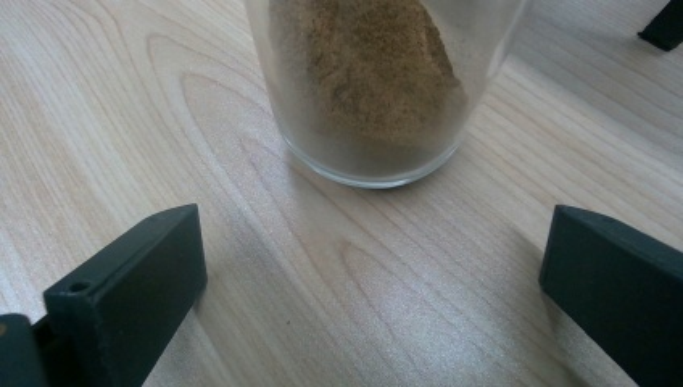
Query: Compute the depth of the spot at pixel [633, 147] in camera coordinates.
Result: 125 millimeters
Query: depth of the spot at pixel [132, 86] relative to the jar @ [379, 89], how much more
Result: 60 millimeters
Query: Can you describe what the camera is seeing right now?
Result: A clear container holding brown powder stands on a surface with a pale wood grain. Two dark gripper fingers reach in from the left and right sides of the view. A small part of a black object shows near the upper right corner.
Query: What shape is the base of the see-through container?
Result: Round
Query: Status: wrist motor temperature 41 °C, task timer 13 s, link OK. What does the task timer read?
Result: The task timer reads 13 s.
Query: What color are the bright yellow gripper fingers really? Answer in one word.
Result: Black
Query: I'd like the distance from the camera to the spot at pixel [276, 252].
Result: 110 millimeters
